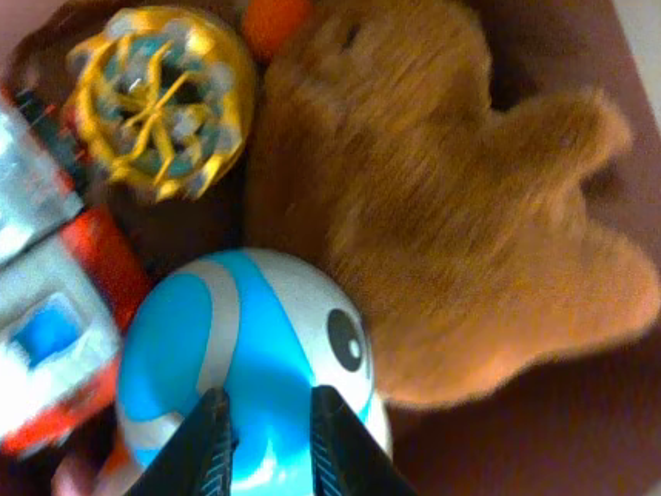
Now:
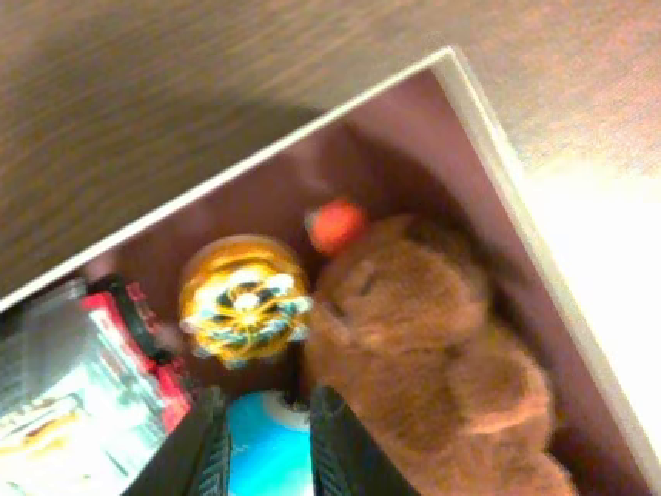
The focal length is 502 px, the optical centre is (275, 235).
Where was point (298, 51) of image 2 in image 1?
out of view
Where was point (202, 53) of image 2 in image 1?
out of view
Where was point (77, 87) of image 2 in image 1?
out of view
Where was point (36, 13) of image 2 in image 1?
out of view
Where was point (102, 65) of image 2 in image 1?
out of view
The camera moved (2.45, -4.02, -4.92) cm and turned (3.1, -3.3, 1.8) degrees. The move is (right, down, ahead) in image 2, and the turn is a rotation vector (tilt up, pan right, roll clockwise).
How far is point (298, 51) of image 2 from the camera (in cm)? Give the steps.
Match in image 1: out of view, so can't triangulate
Depth by eye ≈ 23.5 cm
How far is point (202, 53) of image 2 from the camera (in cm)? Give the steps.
Match in image 1: out of view, so can't triangulate
Depth by eye ≈ 22.6 cm
